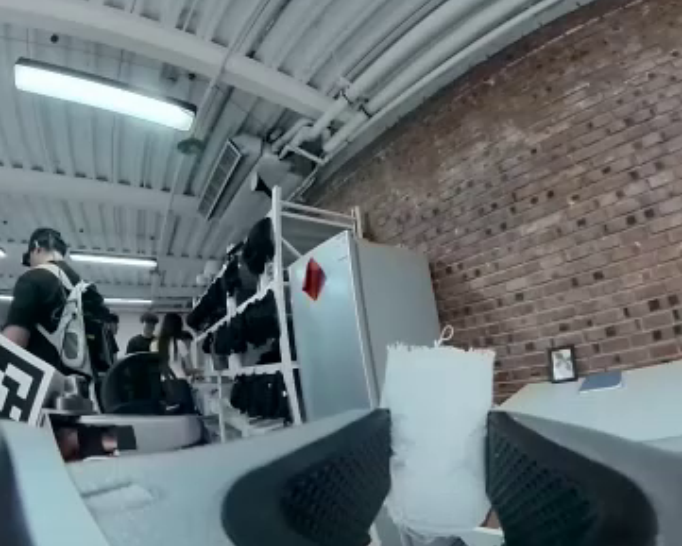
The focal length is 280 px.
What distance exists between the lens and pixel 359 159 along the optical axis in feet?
7.084

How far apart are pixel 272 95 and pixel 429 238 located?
1434 millimetres

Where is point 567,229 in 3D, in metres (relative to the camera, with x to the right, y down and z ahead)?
(0.914, -0.192, 0.915)

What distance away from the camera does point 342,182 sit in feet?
7.606

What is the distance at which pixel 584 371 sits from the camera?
0.821m

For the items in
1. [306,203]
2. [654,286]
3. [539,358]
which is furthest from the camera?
[306,203]

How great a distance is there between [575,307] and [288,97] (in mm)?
2117

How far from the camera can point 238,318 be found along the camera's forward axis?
6.358ft

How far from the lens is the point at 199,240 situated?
179.73 inches

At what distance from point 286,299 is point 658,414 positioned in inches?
61.73

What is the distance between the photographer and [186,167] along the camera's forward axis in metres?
2.818

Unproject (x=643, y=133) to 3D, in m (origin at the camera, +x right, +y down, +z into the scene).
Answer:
(1.126, -0.590, 0.636)

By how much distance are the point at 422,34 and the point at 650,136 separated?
1.188 m

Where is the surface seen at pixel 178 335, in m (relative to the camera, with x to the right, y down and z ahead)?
(-1.709, 0.619, 2.970)

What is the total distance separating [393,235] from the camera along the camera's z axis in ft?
5.858

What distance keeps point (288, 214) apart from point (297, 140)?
2.369ft

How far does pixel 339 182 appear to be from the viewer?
237.1 centimetres

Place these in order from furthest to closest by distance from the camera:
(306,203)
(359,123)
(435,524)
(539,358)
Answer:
(306,203) → (359,123) → (539,358) → (435,524)

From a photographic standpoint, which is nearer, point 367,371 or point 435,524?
point 435,524

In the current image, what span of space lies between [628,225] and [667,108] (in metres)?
0.546

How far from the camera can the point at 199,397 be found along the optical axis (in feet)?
9.591

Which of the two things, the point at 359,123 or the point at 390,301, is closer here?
the point at 390,301

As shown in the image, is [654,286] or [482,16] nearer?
[654,286]
